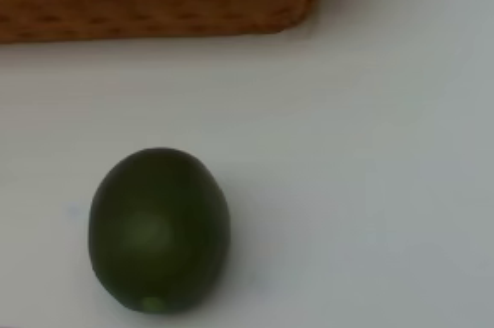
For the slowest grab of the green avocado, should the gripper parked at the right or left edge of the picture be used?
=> right
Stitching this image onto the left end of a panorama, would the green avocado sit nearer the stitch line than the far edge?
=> no
